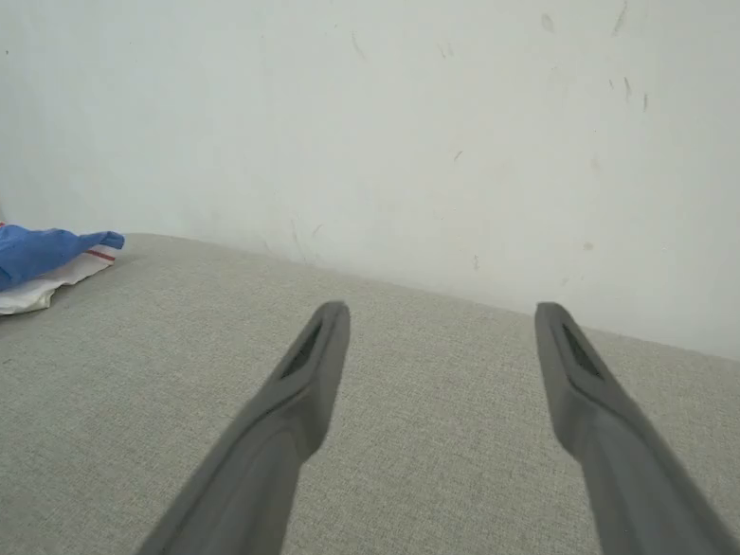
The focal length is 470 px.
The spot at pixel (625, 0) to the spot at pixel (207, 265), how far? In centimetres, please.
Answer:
about 48.9 cm
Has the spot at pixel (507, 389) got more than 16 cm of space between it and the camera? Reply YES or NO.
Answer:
YES
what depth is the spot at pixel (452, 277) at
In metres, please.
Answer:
about 0.576 m
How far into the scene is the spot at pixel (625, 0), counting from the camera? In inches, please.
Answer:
about 14.3 in
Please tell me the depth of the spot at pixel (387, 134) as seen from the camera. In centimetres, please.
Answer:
about 53.8 cm
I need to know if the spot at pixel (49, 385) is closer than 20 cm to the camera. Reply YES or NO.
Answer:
NO
